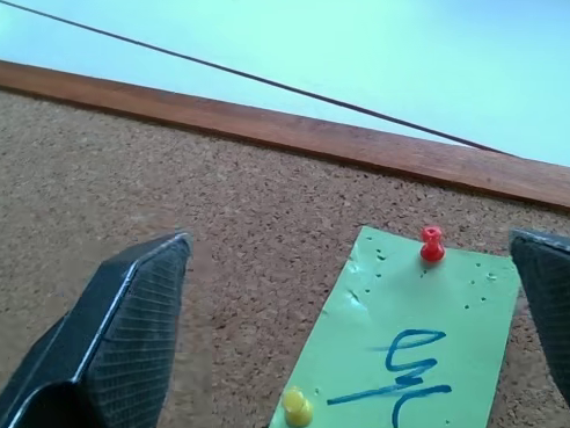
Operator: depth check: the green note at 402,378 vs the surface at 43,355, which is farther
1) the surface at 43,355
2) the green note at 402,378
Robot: 2
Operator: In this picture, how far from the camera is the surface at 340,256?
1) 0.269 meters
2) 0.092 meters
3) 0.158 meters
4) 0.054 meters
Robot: 3
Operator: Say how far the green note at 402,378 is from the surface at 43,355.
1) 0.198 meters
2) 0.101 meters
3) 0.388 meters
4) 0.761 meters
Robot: 2
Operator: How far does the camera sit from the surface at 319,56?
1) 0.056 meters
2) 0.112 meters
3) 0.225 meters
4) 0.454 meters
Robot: 3
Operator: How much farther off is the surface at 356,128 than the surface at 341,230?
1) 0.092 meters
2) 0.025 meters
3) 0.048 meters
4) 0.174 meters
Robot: 2
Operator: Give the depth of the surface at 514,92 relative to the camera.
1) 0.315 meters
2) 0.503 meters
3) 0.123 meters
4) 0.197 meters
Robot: 4
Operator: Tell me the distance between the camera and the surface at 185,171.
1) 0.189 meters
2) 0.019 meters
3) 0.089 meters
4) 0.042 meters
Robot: 1
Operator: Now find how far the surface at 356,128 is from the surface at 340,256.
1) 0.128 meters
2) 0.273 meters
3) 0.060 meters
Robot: 3
